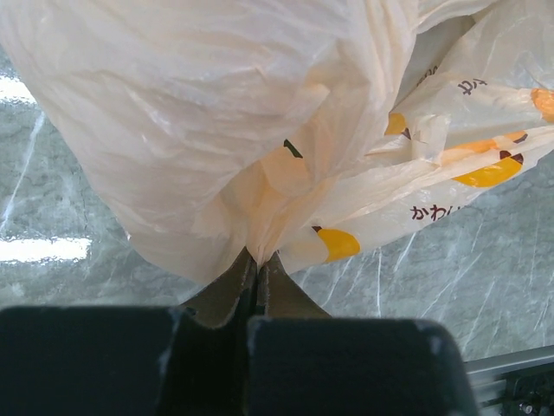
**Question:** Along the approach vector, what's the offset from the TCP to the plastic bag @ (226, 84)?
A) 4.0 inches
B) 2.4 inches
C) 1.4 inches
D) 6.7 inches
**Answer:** C

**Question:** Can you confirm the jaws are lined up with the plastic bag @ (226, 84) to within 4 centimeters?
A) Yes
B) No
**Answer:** B

